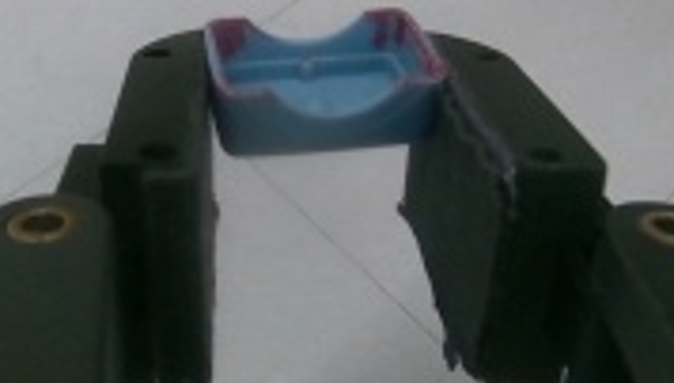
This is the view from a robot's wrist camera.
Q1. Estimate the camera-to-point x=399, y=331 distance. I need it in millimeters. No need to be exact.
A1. Roughly 153 millimetres

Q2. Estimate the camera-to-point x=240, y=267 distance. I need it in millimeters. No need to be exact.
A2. Roughly 160 millimetres

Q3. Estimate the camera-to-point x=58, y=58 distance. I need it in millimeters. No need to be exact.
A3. Roughly 191 millimetres

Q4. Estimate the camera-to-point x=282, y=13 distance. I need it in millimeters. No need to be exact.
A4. Roughly 196 millimetres

